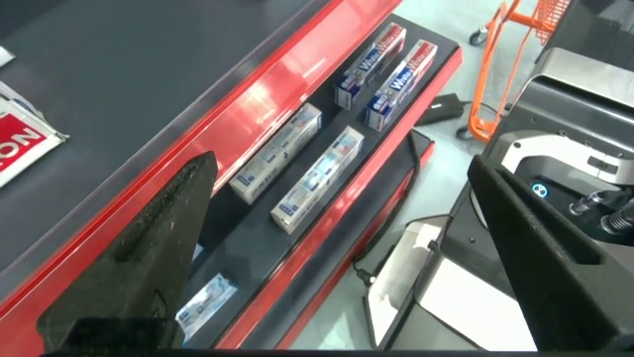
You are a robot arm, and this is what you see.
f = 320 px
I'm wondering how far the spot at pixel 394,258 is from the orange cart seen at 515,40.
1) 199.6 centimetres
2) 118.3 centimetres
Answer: 2)
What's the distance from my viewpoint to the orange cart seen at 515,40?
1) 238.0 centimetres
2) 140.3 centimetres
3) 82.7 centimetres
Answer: 2)
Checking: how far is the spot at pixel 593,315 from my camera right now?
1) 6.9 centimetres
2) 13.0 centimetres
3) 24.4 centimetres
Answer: 1)
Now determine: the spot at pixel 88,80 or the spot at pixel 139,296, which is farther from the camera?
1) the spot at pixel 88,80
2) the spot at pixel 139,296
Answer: 1)
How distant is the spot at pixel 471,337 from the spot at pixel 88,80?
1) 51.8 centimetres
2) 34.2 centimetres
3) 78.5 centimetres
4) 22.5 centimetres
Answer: 2)
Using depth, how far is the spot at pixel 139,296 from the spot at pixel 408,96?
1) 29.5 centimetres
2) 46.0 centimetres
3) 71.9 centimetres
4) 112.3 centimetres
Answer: 3)
